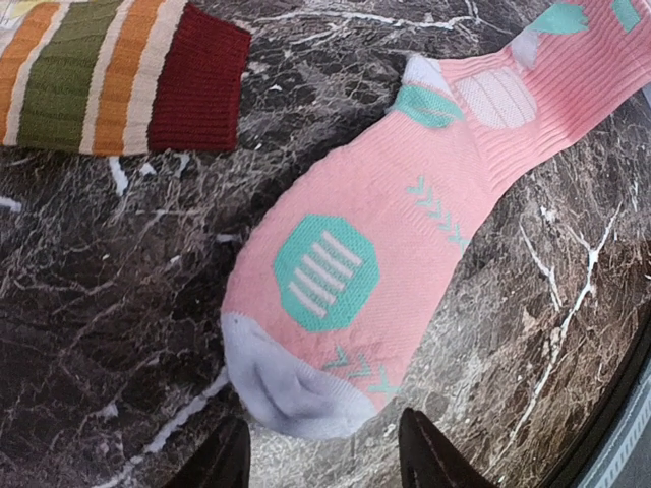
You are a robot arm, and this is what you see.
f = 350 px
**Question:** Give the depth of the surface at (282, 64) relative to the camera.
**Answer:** About 169 mm.

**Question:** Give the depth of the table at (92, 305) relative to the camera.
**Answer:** About 127 mm.

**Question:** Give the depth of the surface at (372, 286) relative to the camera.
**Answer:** About 147 mm.

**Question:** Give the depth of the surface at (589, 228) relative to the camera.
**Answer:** About 227 mm.

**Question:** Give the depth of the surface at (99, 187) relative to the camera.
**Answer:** About 135 mm.

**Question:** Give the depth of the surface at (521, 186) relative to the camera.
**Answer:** About 206 mm.

